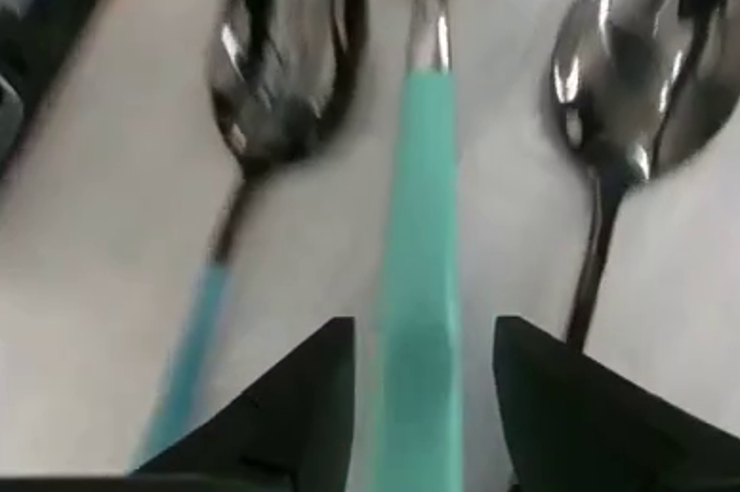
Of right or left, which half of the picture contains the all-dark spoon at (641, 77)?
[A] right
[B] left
[A] right

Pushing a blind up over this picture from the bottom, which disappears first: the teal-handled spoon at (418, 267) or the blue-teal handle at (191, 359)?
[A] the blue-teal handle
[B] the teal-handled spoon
[A] the blue-teal handle

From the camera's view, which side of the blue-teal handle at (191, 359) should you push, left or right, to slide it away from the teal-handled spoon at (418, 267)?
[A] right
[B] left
[A] right

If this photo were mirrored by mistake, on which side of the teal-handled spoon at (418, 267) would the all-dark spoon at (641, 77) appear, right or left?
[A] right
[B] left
[B] left

